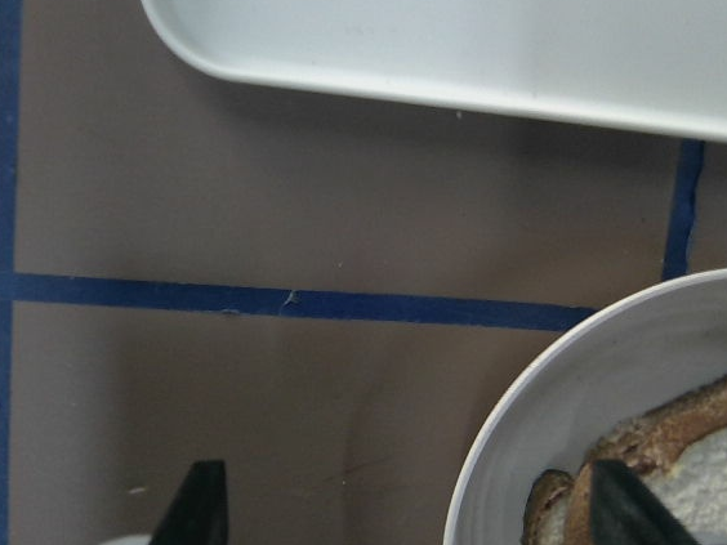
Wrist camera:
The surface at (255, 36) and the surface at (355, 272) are 8.6 cm apart.
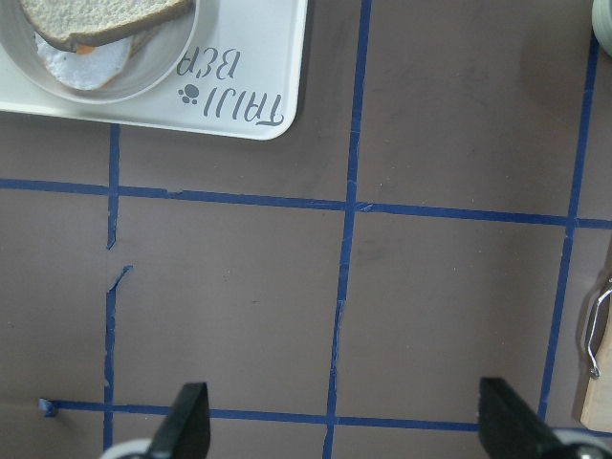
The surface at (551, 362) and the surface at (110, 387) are 48.6 cm apart.
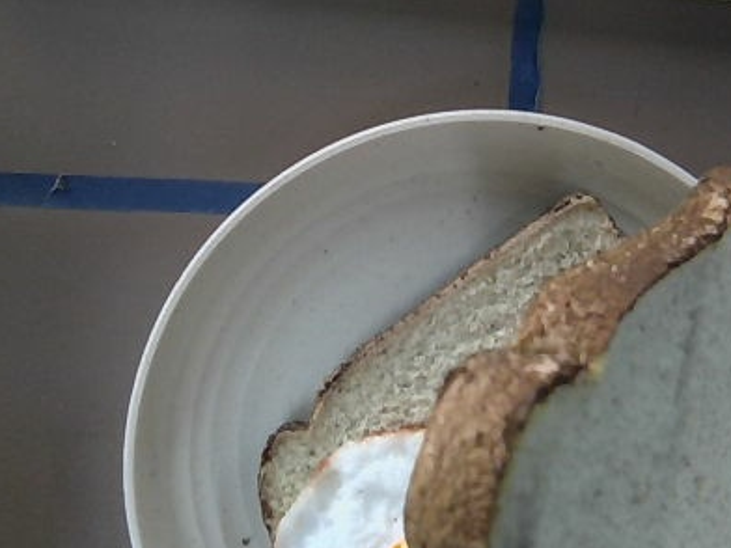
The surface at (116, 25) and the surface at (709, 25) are 17.9 cm apart.
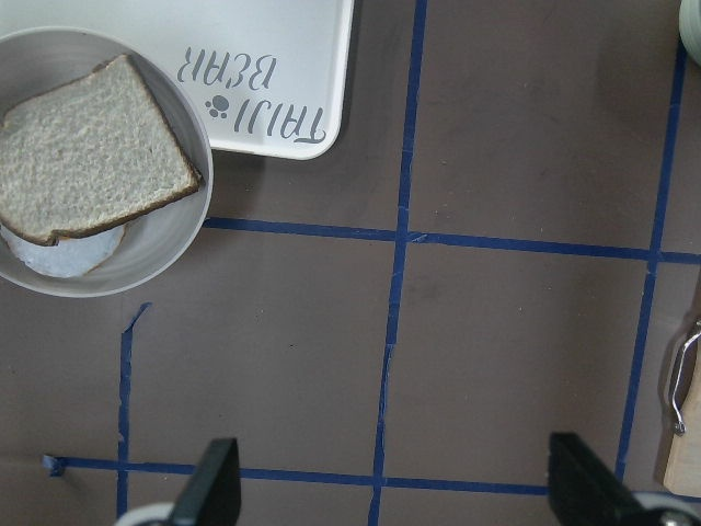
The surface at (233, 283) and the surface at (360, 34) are 24.7 cm apart.
